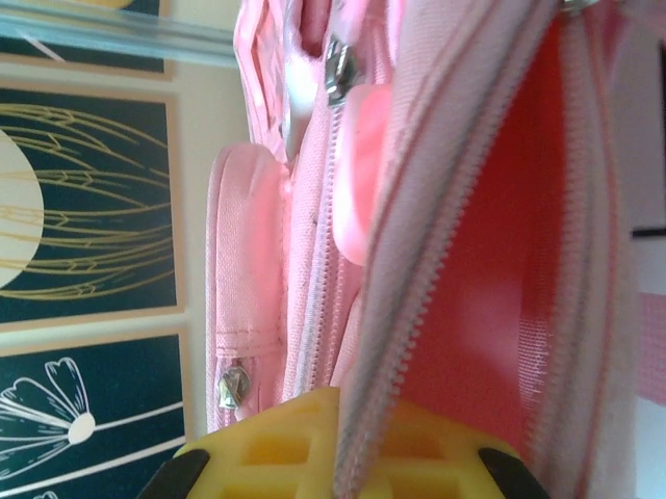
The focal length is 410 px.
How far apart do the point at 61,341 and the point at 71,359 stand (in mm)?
27

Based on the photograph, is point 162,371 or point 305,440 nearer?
point 305,440

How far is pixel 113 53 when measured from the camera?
58.2 centimetres

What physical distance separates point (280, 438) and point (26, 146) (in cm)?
63.8

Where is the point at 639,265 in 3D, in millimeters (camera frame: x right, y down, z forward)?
(110, 4, 145)

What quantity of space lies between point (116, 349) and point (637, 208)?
24.48 inches

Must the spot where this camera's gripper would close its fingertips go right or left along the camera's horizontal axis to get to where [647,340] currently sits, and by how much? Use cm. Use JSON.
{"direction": "right", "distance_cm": 10.9}

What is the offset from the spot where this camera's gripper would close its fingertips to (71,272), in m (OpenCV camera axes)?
(-0.361, -0.008, 0.466)

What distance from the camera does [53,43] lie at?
1.795ft

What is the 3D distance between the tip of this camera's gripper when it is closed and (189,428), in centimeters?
61.6

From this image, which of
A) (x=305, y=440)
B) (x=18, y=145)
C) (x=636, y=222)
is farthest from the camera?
(x=18, y=145)

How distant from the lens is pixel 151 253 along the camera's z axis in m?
0.601

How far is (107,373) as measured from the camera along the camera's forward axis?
57.6cm

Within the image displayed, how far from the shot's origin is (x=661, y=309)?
0.459 feet

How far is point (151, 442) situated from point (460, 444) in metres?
0.655

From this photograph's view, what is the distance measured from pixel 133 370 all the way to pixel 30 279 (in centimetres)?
18.3

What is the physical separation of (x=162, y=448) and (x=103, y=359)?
0.527 ft

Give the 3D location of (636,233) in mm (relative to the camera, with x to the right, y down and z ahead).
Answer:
(109, -7, 146)

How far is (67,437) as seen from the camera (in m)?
0.554

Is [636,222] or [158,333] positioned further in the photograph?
[158,333]

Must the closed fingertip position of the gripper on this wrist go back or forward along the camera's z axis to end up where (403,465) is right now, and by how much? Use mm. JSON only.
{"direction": "back", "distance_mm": 34}

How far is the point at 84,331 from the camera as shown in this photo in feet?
1.852

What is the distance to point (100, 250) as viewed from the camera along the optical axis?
1.885ft

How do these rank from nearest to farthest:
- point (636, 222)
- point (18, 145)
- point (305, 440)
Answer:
point (305, 440) < point (636, 222) < point (18, 145)

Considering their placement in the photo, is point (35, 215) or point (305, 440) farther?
point (35, 215)

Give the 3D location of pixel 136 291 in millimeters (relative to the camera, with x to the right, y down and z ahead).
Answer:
(-284, 55, 593)

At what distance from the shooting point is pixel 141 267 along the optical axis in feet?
1.953
